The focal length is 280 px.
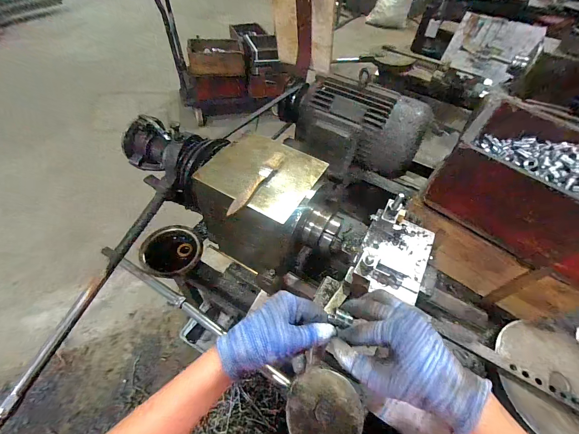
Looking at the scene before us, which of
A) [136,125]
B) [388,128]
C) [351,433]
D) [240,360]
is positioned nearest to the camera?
[240,360]

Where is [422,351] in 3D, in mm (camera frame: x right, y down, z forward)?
(119, 120, 246)

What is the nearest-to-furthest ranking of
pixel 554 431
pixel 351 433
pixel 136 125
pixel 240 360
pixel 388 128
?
pixel 240 360 < pixel 351 433 < pixel 554 431 < pixel 136 125 < pixel 388 128

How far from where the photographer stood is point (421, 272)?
1.539ft

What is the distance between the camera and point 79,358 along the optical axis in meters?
1.087

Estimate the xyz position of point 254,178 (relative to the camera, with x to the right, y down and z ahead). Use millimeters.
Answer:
(-55, -60, 436)

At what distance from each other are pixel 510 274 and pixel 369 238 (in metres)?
0.327

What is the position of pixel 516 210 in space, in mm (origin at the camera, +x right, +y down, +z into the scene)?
(427, -12, 519)

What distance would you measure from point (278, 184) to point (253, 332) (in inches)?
9.15

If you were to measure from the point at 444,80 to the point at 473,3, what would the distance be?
1626mm

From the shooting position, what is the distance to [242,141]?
1.627 ft

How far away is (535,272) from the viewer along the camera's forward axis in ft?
1.742

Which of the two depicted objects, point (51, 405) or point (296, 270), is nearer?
point (296, 270)

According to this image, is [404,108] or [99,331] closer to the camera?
[404,108]

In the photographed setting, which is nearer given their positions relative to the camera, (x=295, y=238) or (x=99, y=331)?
(x=295, y=238)

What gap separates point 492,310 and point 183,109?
89.07 inches

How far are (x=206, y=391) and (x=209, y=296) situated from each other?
400mm

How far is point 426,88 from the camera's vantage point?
3.660ft

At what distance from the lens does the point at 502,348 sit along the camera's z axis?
443mm

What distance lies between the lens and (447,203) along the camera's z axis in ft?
1.943

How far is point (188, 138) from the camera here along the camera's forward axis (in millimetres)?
524

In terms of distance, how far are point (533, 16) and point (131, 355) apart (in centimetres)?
324.4

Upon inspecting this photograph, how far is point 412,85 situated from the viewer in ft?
3.714
